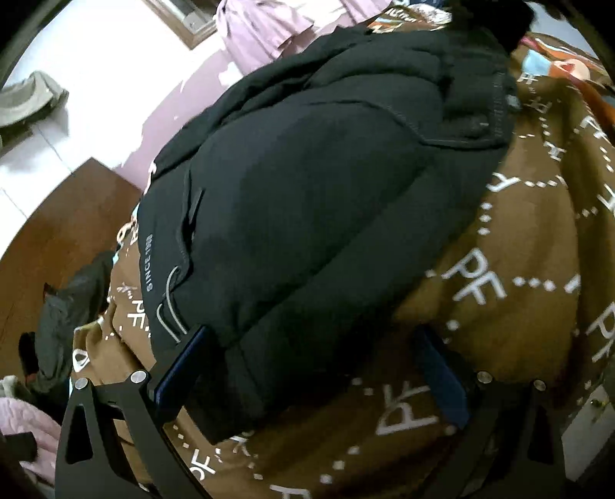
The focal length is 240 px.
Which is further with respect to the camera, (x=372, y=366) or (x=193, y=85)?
(x=193, y=85)

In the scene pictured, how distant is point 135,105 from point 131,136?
20.2 centimetres

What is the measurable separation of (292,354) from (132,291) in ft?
0.662

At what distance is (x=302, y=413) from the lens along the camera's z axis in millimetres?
86

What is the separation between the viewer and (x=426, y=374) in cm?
7.3

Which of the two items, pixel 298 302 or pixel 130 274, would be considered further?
pixel 130 274

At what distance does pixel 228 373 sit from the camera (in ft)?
0.304

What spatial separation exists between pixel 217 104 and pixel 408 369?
0.392 m

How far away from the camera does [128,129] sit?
3.062ft

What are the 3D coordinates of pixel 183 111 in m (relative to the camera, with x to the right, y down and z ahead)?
(-0.711, -0.840, 1.010)

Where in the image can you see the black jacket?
(308,192)

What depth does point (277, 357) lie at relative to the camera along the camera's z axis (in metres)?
0.088

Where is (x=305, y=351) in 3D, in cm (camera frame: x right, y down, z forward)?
(-0.1, 3.7, 8.8)

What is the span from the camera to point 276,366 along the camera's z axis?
87mm

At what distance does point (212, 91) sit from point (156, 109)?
0.350m

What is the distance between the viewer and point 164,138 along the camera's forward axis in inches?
42.32

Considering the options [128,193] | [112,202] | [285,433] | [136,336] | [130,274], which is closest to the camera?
[285,433]

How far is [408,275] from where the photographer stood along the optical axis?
0.087 m
